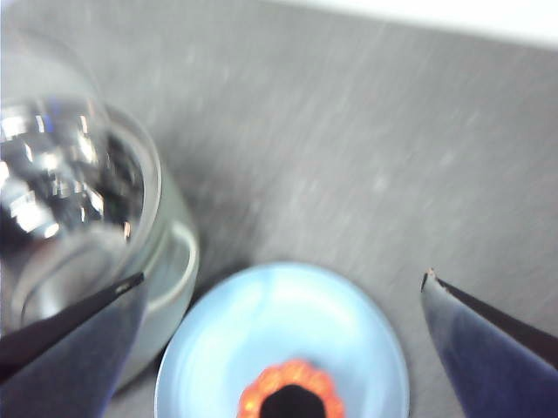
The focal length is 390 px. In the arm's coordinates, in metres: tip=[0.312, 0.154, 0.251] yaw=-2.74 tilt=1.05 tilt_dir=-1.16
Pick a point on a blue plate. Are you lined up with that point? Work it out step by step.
Blue plate: pixel (279, 321)
Spot straight below the gripper: (289, 407)
Offset right in the picture ≈ -0.008 m
Offset up in the picture ≈ 0.083 m
Picture right, in the arm's axes = (cos(yaw), sin(yaw)) = (cos(-2.74), sin(-2.74)) = (-0.920, -0.391)
Picture up, in the arm's axes = (-sin(yaw), cos(yaw)) = (0.391, -0.920)
Move = offset right × picture right + offset up × picture up = -0.008 × (-0.920, -0.391) + 0.083 × (0.391, -0.920) = (0.040, -0.073) m
Goal = tip + move = (0.312, 0.154) + (0.040, -0.073) = (0.352, 0.081) m
Distance to move = √(0.040² + (-0.073)²) = 0.083 m
Lined up (within 0.02 m)? 0.083 ≥ 0.02, so no
